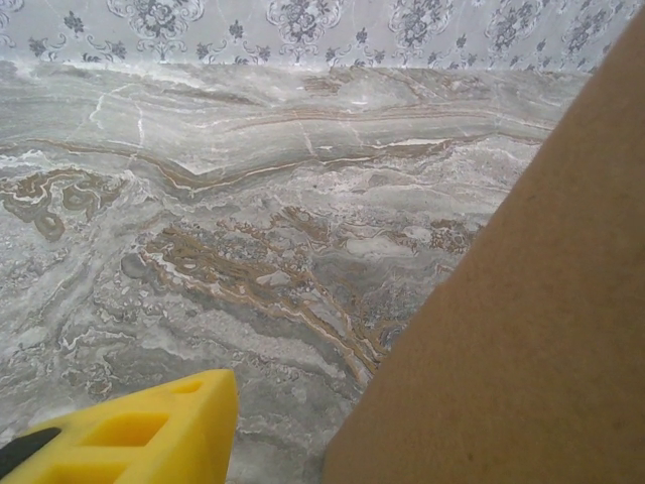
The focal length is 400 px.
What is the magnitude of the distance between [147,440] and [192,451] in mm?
11

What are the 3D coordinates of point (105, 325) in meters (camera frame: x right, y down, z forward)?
(-0.094, 0.035, 0.166)

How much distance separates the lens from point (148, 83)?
27.8 centimetres

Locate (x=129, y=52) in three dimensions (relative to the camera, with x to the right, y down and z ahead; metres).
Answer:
(-0.156, -0.150, 0.309)

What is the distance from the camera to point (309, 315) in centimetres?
18.9

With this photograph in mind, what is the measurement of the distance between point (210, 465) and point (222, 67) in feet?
0.99

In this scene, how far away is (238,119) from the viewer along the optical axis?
27.3 cm

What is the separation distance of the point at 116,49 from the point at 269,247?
22.4cm

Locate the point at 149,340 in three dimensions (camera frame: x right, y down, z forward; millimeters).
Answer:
(-75, 41, 166)

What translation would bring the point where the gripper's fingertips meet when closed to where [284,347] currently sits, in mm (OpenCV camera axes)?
(-20, 12, 84)

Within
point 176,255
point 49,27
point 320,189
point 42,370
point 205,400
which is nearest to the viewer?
point 205,400

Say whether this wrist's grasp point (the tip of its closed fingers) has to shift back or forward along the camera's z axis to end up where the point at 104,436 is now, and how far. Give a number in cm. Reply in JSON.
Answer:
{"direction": "back", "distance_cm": 2.7}

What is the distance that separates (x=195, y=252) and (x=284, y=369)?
0.244ft

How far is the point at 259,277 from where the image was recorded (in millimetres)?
197

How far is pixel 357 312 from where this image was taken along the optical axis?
19.6 cm

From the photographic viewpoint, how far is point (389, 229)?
9.30 inches

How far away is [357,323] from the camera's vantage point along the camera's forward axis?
19.2 centimetres

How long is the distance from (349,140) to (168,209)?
0.14 meters

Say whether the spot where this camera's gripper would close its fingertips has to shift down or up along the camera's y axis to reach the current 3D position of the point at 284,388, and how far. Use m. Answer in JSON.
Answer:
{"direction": "down", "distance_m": 0.026}

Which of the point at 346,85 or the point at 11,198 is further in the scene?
the point at 346,85

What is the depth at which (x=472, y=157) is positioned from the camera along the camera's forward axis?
301 mm

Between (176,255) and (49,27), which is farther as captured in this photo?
(49,27)

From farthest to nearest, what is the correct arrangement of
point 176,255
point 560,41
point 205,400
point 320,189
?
point 560,41 > point 320,189 > point 176,255 > point 205,400

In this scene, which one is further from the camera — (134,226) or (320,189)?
(320,189)

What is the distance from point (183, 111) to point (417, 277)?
18.9 centimetres

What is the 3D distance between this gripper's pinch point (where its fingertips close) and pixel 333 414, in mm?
78

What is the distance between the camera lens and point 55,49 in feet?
0.95
